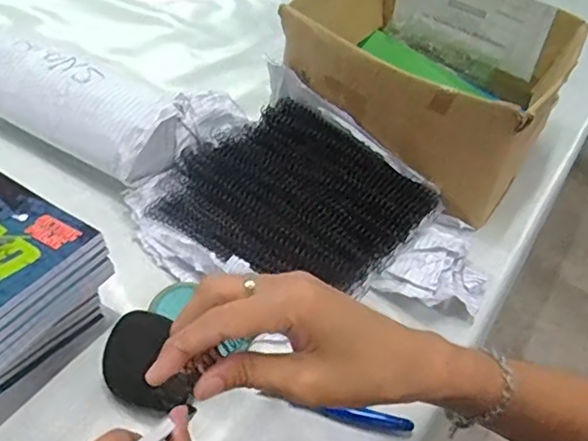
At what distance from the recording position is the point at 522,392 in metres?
0.33

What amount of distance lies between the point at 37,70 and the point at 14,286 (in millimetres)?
276

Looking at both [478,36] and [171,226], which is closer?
[171,226]

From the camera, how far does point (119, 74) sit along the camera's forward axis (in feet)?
1.97

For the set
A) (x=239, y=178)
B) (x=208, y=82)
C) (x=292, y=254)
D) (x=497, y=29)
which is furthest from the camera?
(x=208, y=82)

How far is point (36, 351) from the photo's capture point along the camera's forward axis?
455 mm

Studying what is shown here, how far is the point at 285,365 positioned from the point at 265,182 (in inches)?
11.88

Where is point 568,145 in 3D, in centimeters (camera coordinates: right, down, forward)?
(35.2, -9.6, 69.4)

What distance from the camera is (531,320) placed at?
59.28 inches

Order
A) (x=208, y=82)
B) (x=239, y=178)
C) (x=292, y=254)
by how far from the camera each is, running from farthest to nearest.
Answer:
(x=208, y=82) → (x=239, y=178) → (x=292, y=254)

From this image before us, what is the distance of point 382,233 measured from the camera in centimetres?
56.0

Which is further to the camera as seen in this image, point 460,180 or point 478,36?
point 478,36

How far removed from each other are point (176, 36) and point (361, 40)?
26.6cm

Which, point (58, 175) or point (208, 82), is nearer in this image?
point (58, 175)

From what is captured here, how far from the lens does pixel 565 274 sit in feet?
5.15

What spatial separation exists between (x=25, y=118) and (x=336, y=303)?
1.468 ft

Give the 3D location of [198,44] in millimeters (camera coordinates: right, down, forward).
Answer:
(-135, -253, 825)

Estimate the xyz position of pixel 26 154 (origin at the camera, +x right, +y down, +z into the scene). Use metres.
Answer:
(-0.284, -0.071, 0.642)

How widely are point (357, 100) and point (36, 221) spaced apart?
1.039ft

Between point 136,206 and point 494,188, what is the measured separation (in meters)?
0.36

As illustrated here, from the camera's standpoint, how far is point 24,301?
0.42 m

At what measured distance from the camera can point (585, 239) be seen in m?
1.65

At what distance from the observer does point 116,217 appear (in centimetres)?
58.6
